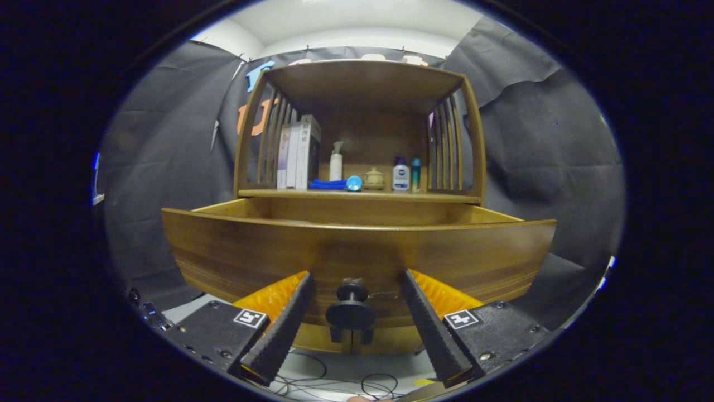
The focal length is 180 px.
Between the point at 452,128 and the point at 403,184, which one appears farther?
the point at 403,184

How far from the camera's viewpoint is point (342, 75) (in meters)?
0.37

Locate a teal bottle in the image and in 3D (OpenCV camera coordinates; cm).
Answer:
(415, 173), at (19.8, -12.7, 64.0)

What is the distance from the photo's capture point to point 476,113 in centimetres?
30.3

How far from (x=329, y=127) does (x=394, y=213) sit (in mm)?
498

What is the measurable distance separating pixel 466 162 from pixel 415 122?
0.42 metres

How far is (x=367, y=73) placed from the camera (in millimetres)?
363

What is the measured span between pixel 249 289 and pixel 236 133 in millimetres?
1187

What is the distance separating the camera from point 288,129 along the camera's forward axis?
0.50 metres

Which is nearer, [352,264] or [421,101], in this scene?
[352,264]

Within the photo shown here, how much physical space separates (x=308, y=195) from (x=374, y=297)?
0.805 ft

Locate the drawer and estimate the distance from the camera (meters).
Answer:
(357, 253), 0.137 meters

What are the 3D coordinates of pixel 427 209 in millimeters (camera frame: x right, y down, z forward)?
(145, 17, 383)

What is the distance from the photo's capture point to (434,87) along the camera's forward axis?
0.40 metres

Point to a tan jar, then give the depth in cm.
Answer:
(374, 179), 59.4 cm

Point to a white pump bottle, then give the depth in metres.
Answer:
[336,163], 0.620 metres

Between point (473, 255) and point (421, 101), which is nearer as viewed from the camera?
point (473, 255)

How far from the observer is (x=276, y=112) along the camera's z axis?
1.494 feet

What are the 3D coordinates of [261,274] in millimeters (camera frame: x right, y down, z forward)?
(-97, 79, 140)

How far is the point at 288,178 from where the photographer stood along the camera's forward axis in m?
0.52

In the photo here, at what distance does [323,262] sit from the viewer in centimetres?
13.8

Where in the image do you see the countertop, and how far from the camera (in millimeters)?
(357,195), 329 millimeters

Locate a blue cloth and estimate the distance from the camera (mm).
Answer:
[327,184], 533 mm
